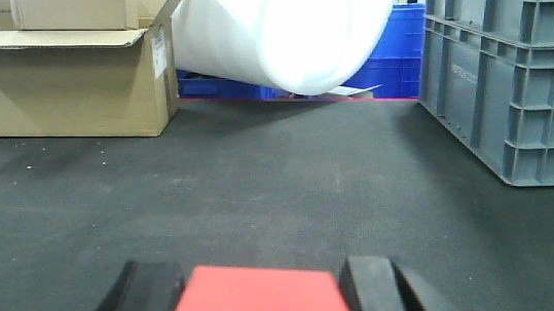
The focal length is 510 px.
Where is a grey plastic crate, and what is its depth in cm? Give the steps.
Location: (508, 99)
Opposite edges: (499, 174), (510, 43)
Apparent size = √((510 − 499)² + (174 − 43)²) = 131 px
True size ≈ 21.1 cm
Depth = focal length × true size ÷ apparent size = 510 × 21.1 ÷ 131 = 82.1 cm
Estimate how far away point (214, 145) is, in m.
1.08
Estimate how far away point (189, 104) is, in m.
1.41
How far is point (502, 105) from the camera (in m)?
0.84
